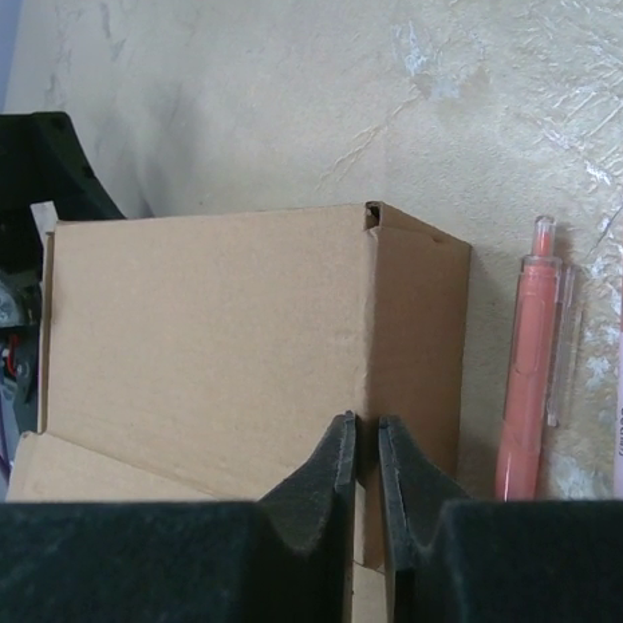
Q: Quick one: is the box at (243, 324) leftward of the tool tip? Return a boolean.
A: true
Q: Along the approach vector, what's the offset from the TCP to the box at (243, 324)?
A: 34 mm
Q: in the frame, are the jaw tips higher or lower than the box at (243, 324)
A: lower
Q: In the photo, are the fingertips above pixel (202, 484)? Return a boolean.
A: true
